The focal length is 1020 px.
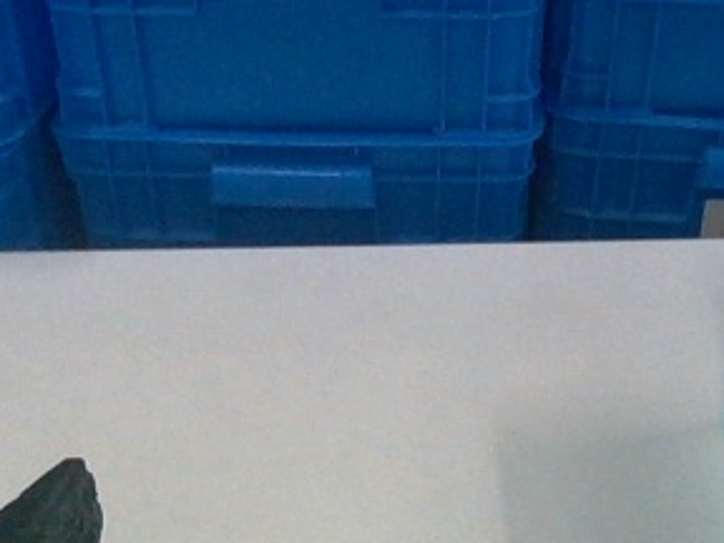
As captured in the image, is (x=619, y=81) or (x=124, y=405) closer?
(x=124, y=405)

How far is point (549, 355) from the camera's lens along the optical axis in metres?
0.526

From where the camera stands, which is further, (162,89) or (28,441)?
(162,89)

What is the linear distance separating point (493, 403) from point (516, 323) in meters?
0.069

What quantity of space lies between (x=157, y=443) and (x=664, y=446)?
235mm

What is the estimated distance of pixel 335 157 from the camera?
2.129 feet

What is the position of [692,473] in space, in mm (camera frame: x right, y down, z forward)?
(148, 91, 447)

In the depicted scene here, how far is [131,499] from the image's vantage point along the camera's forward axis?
453 millimetres

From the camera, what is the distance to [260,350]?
1.771 ft

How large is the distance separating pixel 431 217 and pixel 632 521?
0.292m

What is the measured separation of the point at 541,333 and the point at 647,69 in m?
0.214

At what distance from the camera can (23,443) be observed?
48.9 cm

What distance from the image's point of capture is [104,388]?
52.1cm

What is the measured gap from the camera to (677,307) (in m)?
0.558

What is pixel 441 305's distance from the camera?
569mm

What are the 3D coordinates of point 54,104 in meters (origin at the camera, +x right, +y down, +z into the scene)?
(-0.198, -0.109, 0.667)

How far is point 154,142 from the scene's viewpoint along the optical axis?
651 mm

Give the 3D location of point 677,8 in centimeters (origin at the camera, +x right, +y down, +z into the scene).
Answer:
(19.8, -16.6, 62.2)

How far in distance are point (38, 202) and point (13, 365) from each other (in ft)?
0.556

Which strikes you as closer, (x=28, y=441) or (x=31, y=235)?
(x=28, y=441)

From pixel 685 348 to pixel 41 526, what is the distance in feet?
1.565
